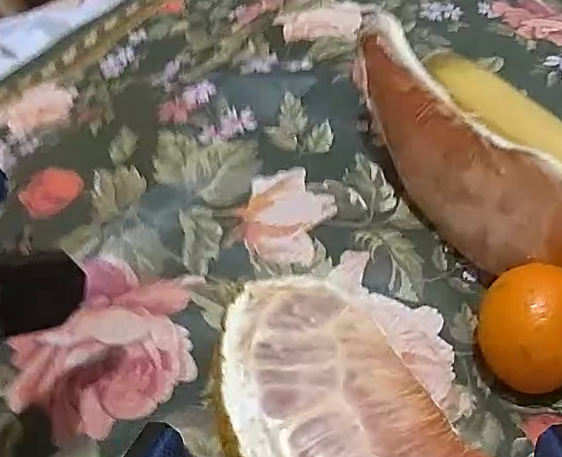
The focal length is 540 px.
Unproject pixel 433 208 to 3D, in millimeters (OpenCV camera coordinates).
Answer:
(48, -7, 165)

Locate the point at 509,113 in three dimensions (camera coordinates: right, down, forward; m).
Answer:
(0.072, -0.039, 0.161)

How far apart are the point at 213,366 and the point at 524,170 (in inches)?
3.86

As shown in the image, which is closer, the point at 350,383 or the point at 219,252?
the point at 350,383

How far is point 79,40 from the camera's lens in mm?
355

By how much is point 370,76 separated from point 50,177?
0.128m

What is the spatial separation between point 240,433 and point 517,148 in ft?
0.330

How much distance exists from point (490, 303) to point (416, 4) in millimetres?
188

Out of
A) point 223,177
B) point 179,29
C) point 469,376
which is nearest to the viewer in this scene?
point 469,376

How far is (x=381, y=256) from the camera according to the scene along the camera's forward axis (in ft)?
0.526

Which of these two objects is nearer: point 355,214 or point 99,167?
point 355,214

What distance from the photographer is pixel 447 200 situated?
0.158m

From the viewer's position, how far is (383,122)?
17.6 centimetres

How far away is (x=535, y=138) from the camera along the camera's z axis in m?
0.153

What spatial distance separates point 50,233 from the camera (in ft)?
0.588

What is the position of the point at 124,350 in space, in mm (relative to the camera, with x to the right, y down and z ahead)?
(-44, 32, 143)

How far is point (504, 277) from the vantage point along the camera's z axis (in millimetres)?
129

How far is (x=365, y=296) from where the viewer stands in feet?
0.494

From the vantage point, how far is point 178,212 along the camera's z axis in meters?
0.174

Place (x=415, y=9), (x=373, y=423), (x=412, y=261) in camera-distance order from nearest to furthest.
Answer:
1. (x=373, y=423)
2. (x=412, y=261)
3. (x=415, y=9)

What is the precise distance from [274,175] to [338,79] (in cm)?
5.7

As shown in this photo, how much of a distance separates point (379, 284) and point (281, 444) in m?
0.063

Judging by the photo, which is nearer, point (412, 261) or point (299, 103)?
point (412, 261)
